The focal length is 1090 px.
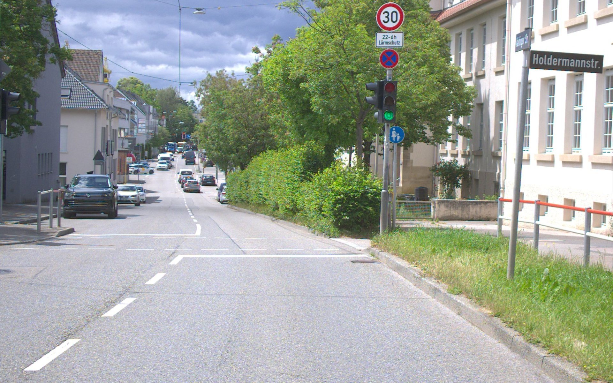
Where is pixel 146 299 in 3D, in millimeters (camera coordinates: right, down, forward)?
(-1841, 1301, 12752)

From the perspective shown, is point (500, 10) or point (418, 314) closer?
point (418, 314)

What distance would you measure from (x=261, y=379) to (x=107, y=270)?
8.71m

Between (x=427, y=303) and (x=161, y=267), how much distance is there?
18.1 feet

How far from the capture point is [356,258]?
19.0 meters

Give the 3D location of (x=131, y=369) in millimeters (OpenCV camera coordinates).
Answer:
(-1318, 1377, 8317)

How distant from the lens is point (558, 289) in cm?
1080

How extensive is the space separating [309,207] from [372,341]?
74.3ft

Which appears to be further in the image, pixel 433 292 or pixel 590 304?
pixel 433 292

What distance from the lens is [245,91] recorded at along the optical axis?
216 feet

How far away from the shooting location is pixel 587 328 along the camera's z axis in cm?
888

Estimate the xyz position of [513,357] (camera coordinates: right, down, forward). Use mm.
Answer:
(1735, 1407, 9094)

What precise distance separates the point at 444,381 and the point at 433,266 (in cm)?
755

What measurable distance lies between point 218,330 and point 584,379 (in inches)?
155

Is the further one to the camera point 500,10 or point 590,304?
point 500,10

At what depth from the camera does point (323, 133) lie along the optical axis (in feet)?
106

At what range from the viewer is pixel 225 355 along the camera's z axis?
29.7 ft

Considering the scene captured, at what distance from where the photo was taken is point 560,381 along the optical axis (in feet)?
25.8

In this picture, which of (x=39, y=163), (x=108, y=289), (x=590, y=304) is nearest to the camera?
(x=590, y=304)

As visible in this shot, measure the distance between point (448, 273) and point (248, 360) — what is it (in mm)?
5375

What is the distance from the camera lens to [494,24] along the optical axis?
54657 mm

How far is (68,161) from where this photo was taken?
7553 centimetres

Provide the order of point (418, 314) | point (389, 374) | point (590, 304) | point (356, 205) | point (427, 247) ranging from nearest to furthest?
point (389, 374) < point (590, 304) < point (418, 314) < point (427, 247) < point (356, 205)
